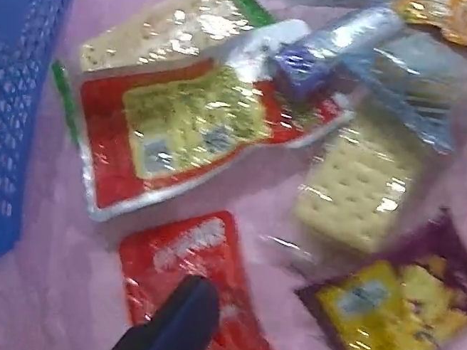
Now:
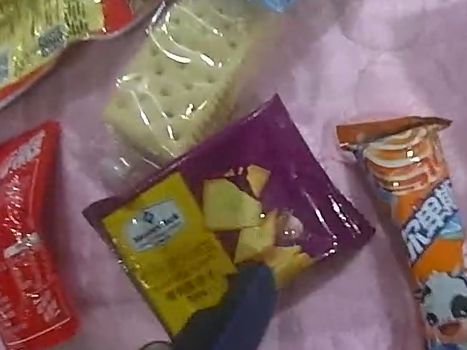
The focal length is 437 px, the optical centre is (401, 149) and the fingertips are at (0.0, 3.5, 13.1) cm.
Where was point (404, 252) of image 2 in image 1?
out of view
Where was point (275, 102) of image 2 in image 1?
[443, 211]
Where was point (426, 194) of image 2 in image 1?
out of view
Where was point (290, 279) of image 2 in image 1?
[454, 335]
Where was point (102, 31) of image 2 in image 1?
[270, 140]
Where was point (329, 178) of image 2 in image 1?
out of view
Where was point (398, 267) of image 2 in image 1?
out of view
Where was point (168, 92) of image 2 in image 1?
[353, 199]
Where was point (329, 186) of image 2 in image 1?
out of view
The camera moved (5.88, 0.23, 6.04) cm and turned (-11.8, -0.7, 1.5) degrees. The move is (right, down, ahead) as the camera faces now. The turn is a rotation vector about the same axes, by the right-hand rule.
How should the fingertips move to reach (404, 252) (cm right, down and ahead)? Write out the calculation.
Same point in image 1: out of view, so can't triangulate
Depth ≈ 13.5 cm
Right of the camera = (x - centre x) * depth / focal length = (404 - 401) * 13.5 / 437 = 0.1 cm
Down from the camera = (y - centre y) * depth / focal length = (252 - 149) * 13.5 / 437 = 3.2 cm
From the fingertips = (right, down, depth) - fingertips = (0.1, 3.2, 13.5) - (0.0, 3.5, 13.1) = (0.1, -0.3, 0.4) cm
Between the fingers? yes
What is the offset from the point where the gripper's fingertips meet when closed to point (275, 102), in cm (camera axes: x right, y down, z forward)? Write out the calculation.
Same point in image 1: (443, 211)
Lens distortion: small
Without the rotation = (443, 211) rotated by (11.8, 0.7, -1.5) degrees = (448, 119)
Parallax in x = 448 - 275 = 173 px
Pixels from centre = 448 - 401 = 47 px
Depth = (focal length * move right - pixels from centre * move ahead) / parallax = (437 * 5.88 - 47 * 6.04) / 173 = (2569.56 - 283.88) / 173 = 2285.68 / 173 = 13.2 cm
Right of the camera ≈ -4.0 cm
Down from the camera ≈ -1.5 cm
From the fingertips = (right, down, depth) - fingertips = (-4.0, -1.5, 13.2) - (0.0, 3.5, 13.1) = (-4.0, -5.0, 0.1) cm
Between the fingers? no
